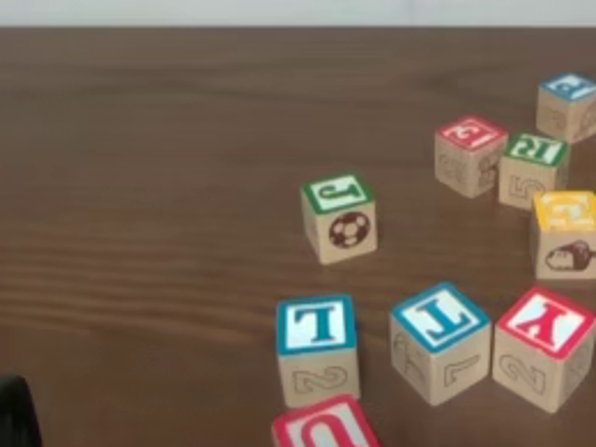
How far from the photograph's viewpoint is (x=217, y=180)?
44.5 centimetres

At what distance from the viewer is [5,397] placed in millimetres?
96

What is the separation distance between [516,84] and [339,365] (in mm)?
293

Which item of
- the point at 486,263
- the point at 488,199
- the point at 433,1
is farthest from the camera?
the point at 433,1

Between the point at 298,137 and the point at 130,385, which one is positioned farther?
the point at 298,137

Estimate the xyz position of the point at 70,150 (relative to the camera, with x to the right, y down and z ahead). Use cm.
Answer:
(-14.2, -4.7, 49.0)

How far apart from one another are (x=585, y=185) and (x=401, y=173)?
104 mm

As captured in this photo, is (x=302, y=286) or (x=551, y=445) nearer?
(x=551, y=445)

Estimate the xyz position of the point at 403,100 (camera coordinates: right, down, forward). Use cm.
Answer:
(7.3, -8.4, 50.0)

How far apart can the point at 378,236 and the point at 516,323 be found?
0.371 ft

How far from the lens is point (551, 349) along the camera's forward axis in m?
0.275

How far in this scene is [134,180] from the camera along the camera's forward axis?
45.5cm

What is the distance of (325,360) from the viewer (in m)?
0.290

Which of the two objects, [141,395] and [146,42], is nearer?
[141,395]

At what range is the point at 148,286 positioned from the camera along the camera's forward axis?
1.237 feet

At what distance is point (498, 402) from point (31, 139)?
1.150ft

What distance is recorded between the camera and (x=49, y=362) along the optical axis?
13.56 inches

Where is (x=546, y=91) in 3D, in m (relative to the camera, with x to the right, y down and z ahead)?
(0.150, -0.080, 0.432)

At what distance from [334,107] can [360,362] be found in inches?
8.84

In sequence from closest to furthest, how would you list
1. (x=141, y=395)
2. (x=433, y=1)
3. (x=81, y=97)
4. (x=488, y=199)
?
(x=141, y=395), (x=488, y=199), (x=81, y=97), (x=433, y=1)

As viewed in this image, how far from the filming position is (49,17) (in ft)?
2.188

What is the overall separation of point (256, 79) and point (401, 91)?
0.358 feet

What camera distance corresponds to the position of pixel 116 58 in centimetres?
60.1
